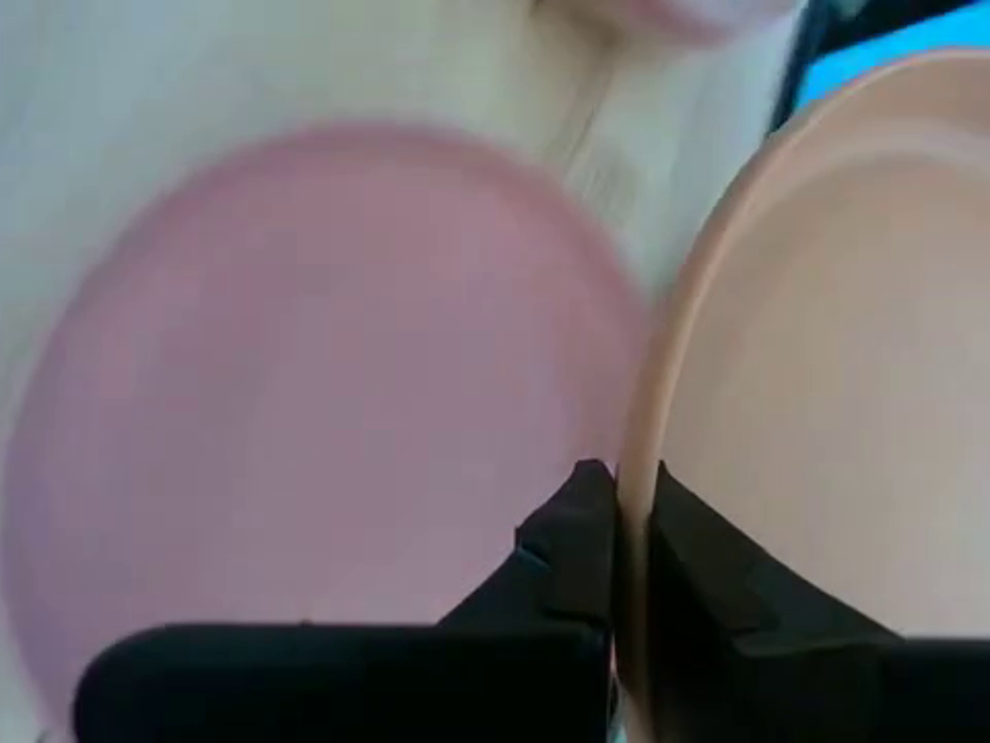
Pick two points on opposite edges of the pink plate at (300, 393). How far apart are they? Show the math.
True size ~ 21.1 cm
Opposite edges: (3, 483), (638, 297)
Size in pixels = sqrt((638 - 3)**2 + (483 - 297)**2) = 662 px
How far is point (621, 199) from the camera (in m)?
0.267
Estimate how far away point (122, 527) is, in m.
0.161
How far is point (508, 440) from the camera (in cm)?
23.4
